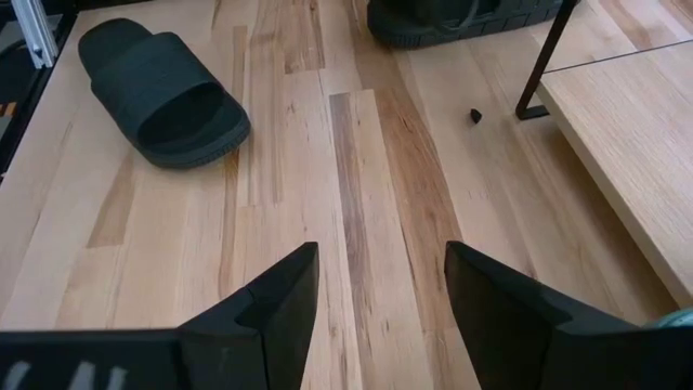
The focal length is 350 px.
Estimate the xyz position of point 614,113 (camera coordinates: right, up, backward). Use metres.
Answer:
(0.194, 0.061, -0.257)

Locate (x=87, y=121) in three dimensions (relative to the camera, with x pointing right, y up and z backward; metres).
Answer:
(-0.277, 0.077, -0.359)

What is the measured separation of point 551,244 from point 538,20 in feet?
0.856

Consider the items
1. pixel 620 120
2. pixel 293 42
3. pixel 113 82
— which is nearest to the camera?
pixel 620 120

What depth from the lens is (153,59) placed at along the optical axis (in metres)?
0.304

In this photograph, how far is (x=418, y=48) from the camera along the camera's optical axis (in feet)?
1.228

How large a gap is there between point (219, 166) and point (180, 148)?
35 mm

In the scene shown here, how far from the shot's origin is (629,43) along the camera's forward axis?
1.160 ft

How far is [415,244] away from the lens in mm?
267

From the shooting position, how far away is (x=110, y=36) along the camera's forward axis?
360mm

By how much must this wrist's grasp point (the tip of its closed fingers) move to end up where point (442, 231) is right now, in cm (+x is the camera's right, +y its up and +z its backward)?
(5.8, -0.9, -16.1)

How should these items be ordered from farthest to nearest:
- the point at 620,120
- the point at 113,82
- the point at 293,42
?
the point at 293,42
the point at 113,82
the point at 620,120

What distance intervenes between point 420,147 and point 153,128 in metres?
0.237

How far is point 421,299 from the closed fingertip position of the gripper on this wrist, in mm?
152

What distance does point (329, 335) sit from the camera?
0.784 feet

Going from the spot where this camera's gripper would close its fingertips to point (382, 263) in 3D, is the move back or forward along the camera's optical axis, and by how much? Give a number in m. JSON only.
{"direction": "forward", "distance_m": 0.152}

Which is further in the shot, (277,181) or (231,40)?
(231,40)

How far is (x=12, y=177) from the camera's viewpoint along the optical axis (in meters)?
0.329

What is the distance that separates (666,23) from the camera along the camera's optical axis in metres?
0.363

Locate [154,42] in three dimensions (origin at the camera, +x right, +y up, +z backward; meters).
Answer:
(-0.178, 0.137, -0.310)

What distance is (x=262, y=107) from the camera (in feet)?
1.147

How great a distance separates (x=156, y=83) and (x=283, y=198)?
0.148 metres

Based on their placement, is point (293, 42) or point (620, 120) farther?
point (293, 42)

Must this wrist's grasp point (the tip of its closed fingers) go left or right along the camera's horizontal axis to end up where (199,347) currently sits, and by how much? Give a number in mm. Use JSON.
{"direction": "left", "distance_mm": 27}

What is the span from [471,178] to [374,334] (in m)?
0.148

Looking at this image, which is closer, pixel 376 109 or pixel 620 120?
pixel 620 120

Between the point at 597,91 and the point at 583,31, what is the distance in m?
0.147
